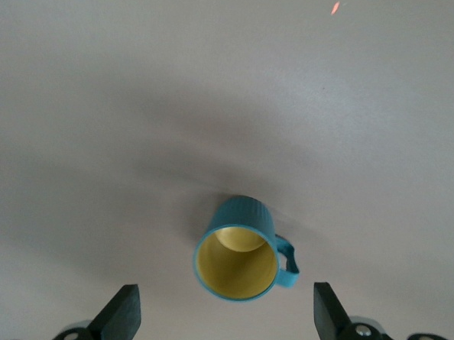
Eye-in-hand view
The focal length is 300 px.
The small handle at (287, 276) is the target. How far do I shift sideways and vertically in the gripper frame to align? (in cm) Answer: 5.3 cm to the right; 5.1 cm down.
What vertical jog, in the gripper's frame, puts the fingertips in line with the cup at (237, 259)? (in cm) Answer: 5.8 cm down.
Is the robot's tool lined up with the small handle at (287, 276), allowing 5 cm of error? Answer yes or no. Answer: No.
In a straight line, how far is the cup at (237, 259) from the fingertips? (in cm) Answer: 20.0 cm.
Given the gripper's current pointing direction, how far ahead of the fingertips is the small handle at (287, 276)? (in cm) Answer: 12.5 cm.
